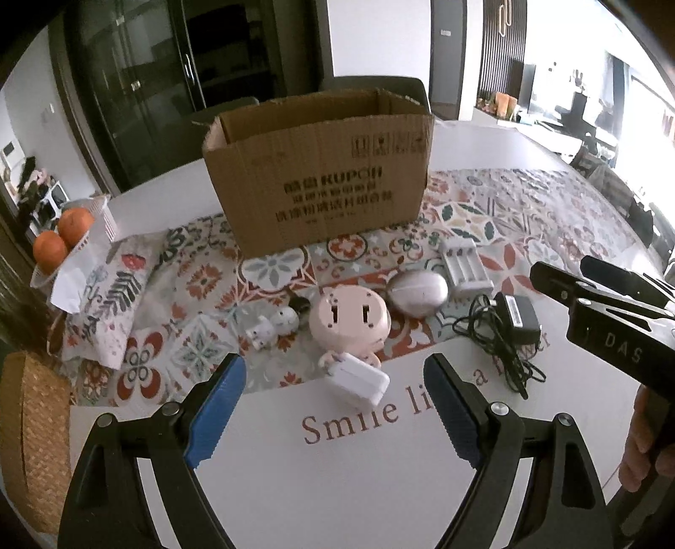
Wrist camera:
1. Does the camera see point (178, 222) at a greater distance than point (430, 389)?
[1] Yes
[2] No
1
2. How far does the camera sit from point (532, 345)?
[1] 34.6 cm
[2] 21.1 cm
[3] 56.5 cm
2
3. Need to know the nearer one: point (194, 104) or point (331, 405).
[1] point (194, 104)
[2] point (331, 405)
2
